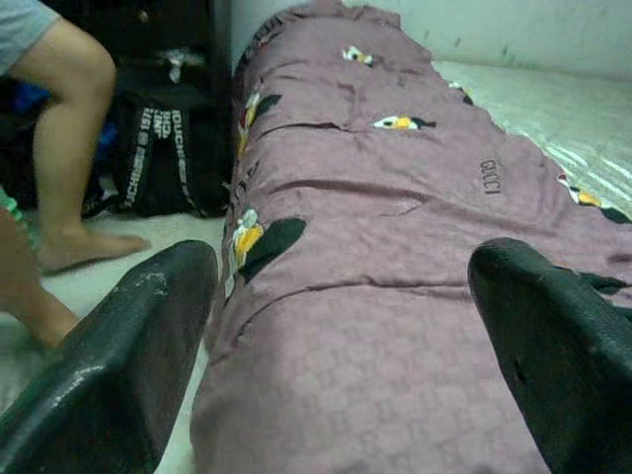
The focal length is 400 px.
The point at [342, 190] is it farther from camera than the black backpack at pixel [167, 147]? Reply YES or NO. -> NO
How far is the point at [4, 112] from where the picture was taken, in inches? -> The point at [4, 112] sits about 37.0 in away.
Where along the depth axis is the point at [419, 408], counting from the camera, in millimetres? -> Maybe 282 mm.
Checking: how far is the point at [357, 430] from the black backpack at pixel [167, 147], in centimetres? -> They're about 95.3 cm apart.
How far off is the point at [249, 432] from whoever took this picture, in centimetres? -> Estimated at 31.7 cm.
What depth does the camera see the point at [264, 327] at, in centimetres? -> Close to 36.5 cm.
